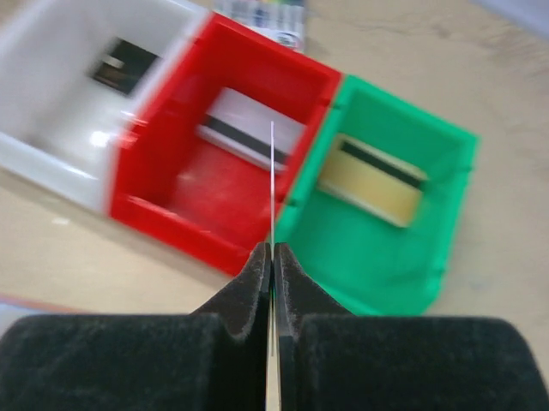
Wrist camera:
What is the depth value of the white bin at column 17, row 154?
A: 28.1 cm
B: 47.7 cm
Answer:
A
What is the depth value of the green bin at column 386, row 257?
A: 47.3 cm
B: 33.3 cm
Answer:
B
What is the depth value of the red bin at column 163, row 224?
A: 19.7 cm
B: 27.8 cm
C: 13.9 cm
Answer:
B
